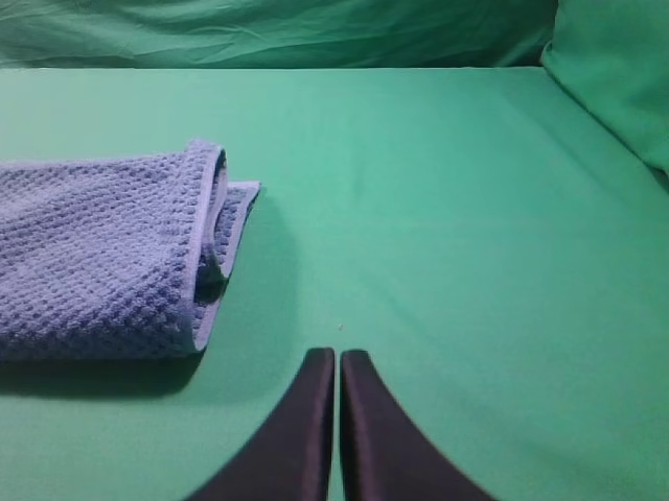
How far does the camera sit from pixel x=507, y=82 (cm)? About 60.4 cm.
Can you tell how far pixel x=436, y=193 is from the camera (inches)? 16.5 in from the camera.
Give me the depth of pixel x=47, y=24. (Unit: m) Depth: 0.715 m.
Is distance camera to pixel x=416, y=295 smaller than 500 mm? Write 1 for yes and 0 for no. 1
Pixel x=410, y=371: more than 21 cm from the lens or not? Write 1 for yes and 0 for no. 1
